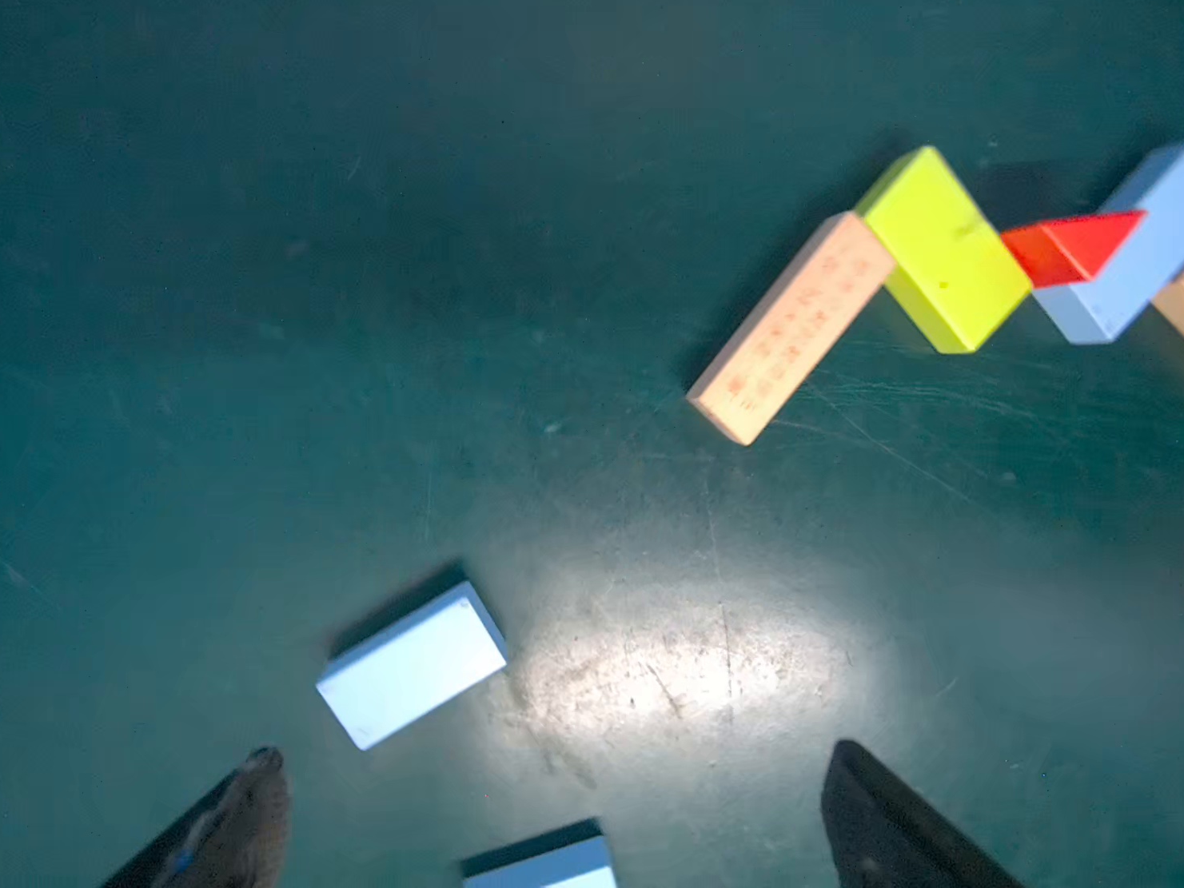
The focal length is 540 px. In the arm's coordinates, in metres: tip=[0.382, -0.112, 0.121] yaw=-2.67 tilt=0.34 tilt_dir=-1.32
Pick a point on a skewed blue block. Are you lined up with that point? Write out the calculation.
Skewed blue block: at (1181, 186)
Spot straight below the gripper: (539, 529)
Offset right in the picture ~ 0.216 m
Offset up in the picture ~ 0.112 m
Picture right, in the arm's axes = (cos(yaw), sin(yaw)) = (cos(-2.67), sin(-2.67)) = (-0.891, -0.454)
Picture up, in the arm's axes = (-sin(yaw), cos(yaw)) = (0.454, -0.891)
Move = offset right * picture right + offset up * picture up = 0.216 * (-0.891, -0.454) + 0.112 * (0.454, -0.891) = (-0.142, -0.198) m
New position = tip + move = (0.382, -0.112) + (-0.142, -0.198) = (0.240, -0.310) m
Length of the move = sqrt((-0.142)**2 + (-0.198)**2) = 0.244 m
Lined up (within 0.02 m)? 0.244 >= 0.02, so no
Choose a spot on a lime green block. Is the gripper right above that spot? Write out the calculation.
Lime green block: at (957, 283)
Spot straight below the gripper: (539, 529)
Offset right in the picture ~ 0.142 m
Offset up in the picture ~ 0.083 m
Picture right, in the arm's axes = (cos(yaw), sin(yaw)) = (cos(-2.67), sin(-2.67)) = (-0.891, -0.454)
Picture up, in the arm's axes = (-sin(yaw), cos(yaw)) = (0.454, -0.891)
Move = offset right * picture right + offset up * picture up = 0.142 * (-0.891, -0.454) + 0.083 * (0.454, -0.891) = (-0.089, -0.138) m
New position = tip + move = (0.382, -0.112) + (-0.089, -0.138) = (0.293, -0.250) m
Length of the move = sqrt((-0.089)**2 + (-0.138)**2) = 0.164 m
Lined up (within 0.02 m)? 0.164 >= 0.02, so no
